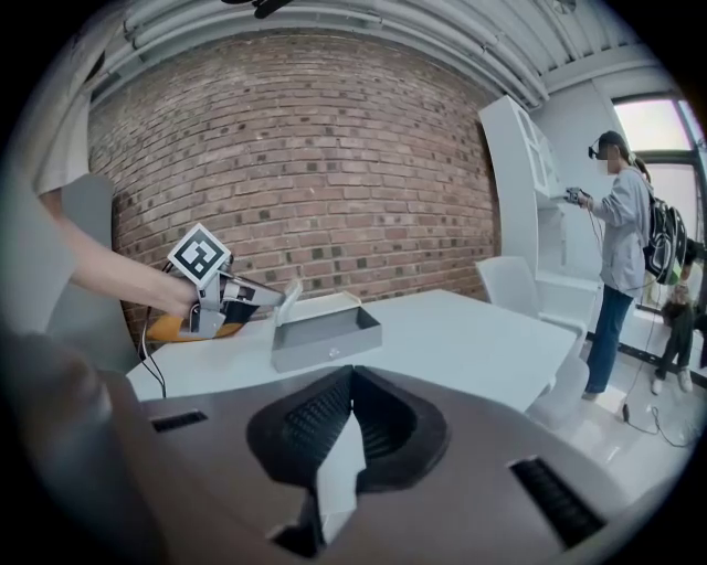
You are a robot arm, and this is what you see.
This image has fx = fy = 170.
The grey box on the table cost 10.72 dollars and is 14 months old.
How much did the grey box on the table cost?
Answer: 10.72 dollars
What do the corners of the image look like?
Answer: They are black, because the wide fisheye view is round.
How far apart are the point at pixel <288, 300> and point <223, 169> in real space, point to point?
Answer: approx 64.7 centimetres
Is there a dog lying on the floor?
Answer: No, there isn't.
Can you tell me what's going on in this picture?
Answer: A fisheye view shows a gripper in front of a white table with an open grey box on it, an arm with another gripper device reaching in from the left, a brick wall behind, and people on the right.
